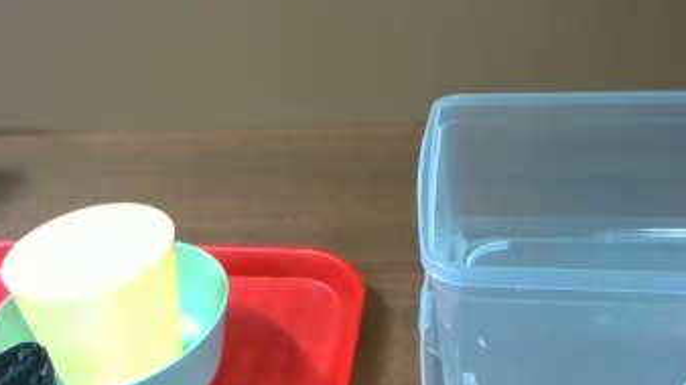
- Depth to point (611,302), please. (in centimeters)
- Approx. 25 cm.
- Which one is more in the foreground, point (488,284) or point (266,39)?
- Point (488,284).
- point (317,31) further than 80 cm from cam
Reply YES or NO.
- NO.
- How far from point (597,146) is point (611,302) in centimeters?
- Approx. 18 cm.
